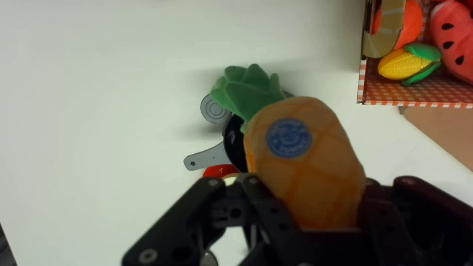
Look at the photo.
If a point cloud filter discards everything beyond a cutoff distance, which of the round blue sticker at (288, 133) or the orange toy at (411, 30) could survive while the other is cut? the round blue sticker
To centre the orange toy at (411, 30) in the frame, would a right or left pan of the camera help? right
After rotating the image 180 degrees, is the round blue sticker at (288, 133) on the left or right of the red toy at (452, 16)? right
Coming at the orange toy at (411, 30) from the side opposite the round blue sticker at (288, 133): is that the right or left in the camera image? right
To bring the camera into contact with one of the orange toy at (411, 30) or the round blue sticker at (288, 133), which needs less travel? the round blue sticker
